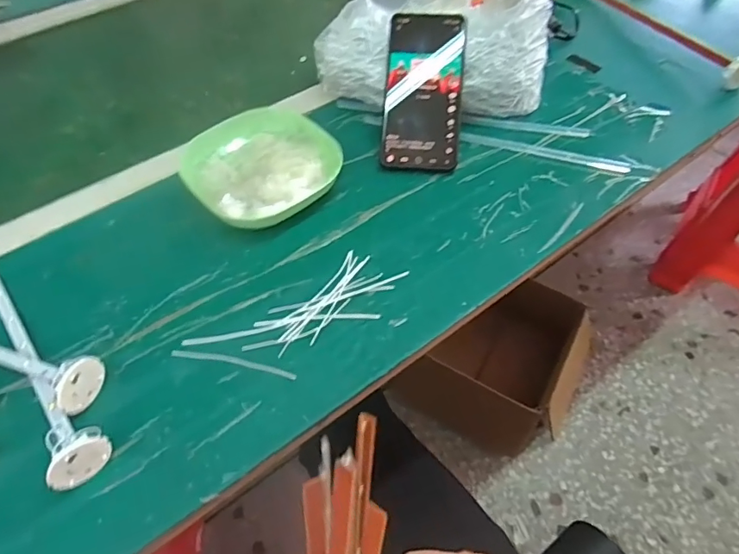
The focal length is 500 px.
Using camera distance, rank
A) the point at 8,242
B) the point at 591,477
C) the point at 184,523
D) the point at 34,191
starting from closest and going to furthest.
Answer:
the point at 184,523 → the point at 8,242 → the point at 34,191 → the point at 591,477

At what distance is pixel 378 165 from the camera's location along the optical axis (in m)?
0.506

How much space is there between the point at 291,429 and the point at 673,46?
651mm

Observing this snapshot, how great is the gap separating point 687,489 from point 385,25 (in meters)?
1.070

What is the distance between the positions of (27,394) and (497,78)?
0.515m

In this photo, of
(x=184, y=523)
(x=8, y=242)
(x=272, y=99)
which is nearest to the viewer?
(x=184, y=523)

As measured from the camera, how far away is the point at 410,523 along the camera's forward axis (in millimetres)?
567

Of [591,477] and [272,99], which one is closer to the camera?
[272,99]

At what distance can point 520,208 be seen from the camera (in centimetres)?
48.1

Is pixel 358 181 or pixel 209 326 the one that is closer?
pixel 209 326

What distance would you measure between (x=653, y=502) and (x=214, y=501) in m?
1.023

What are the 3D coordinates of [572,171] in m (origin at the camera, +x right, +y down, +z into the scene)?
(0.199, -0.107, 0.510)

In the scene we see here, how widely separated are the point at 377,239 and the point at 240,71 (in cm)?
35.2

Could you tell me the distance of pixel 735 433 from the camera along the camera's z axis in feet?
3.755

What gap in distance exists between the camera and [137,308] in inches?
15.92

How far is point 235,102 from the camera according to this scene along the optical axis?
1.965 feet

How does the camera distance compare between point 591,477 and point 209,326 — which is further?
point 591,477

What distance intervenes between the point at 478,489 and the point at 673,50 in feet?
2.747

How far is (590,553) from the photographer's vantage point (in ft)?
1.551

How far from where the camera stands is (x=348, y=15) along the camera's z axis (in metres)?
0.549

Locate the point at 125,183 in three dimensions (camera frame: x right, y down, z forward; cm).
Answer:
(-25.1, -9.6, 48.6)

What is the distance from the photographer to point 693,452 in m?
1.113

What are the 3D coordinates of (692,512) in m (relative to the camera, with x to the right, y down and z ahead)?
(0.618, 0.452, 1.046)
